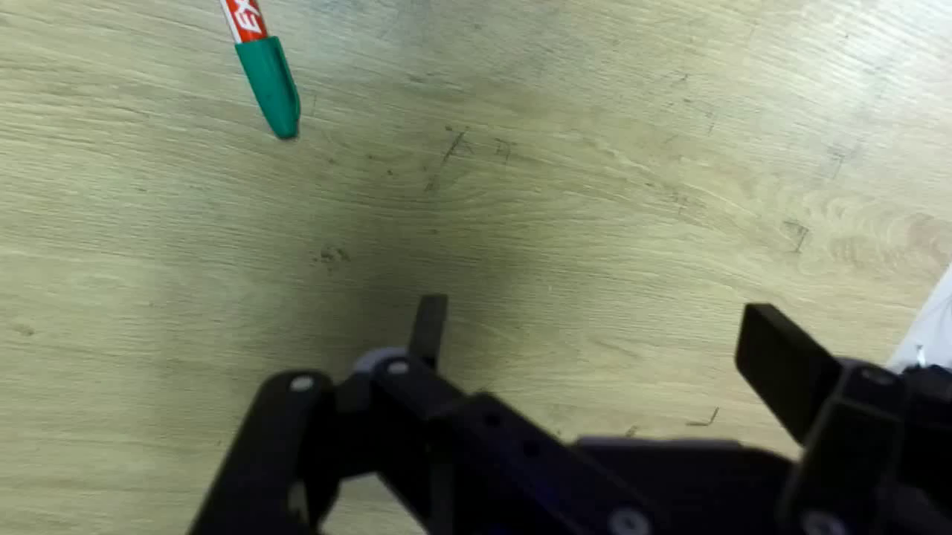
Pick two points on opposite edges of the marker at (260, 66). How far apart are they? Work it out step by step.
True size: about 2.2 cm
Edge pixels: (246, 73), (284, 57)
Size in pixels = sqrt((284 - 246)^2 + (73 - 57)^2) = 41 px
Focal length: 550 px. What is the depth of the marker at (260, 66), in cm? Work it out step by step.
Depth = focal length * true size / size in pixels = 550 * 2.2 / 41 = 29.5 cm
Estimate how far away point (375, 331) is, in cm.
37.9
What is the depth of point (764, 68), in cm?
37.0
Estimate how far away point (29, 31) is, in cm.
26.8
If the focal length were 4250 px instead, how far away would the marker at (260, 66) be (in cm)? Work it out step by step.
Depth = focal length * true size / size in pixels = 4250 * 2.2 / 41 = 228.0 cm
